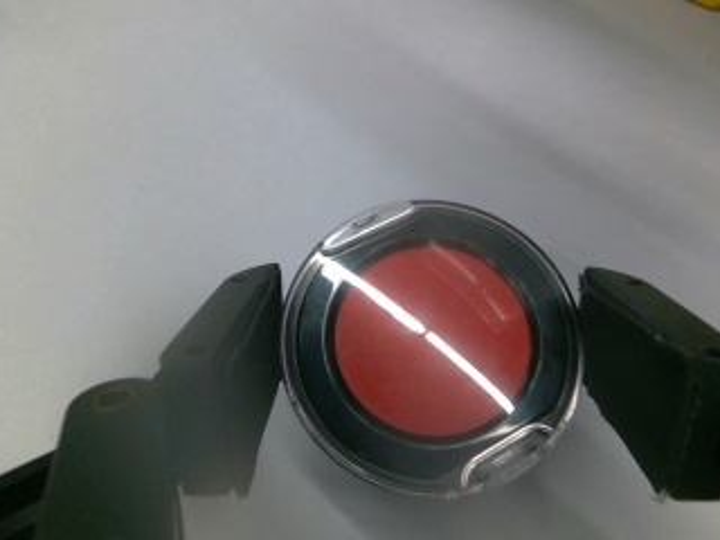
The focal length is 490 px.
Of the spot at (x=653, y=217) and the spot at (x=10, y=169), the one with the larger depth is the spot at (x=10, y=169).
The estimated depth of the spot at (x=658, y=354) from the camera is 6.9 centimeters.
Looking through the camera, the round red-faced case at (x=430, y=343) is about 8.2 centimeters away.
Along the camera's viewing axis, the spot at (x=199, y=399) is 6.6 centimeters out.
